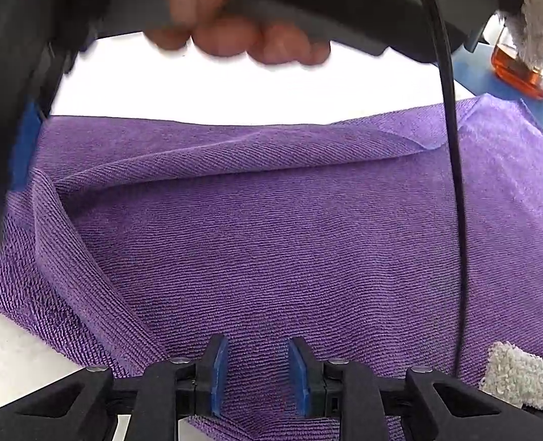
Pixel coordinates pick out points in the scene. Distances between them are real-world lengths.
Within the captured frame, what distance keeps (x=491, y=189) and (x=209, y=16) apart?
24.2 centimetres

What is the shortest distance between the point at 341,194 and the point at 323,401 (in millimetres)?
145

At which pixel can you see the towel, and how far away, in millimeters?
(326, 248), 188 millimeters

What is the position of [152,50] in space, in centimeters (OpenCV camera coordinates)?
(-12.2, -18.1, 35.7)

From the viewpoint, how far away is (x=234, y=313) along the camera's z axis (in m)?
0.157

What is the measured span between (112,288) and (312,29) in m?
0.120

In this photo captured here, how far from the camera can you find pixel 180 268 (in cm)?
16.9

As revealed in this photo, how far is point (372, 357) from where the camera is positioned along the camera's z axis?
5.92 inches

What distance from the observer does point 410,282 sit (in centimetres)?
18.0

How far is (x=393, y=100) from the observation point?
33.0 centimetres

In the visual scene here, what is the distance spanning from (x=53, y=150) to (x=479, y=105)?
15.51 inches

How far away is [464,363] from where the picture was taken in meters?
0.152

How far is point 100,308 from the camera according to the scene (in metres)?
0.134

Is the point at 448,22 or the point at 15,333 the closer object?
the point at 448,22

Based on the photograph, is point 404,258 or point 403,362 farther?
point 404,258

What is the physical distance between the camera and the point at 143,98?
0.283m

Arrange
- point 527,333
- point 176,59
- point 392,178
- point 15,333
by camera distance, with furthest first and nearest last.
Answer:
point 176,59 → point 392,178 → point 527,333 → point 15,333

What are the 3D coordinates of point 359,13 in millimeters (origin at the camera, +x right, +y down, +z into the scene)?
(25, -57, 92)

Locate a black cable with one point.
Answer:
[454,177]
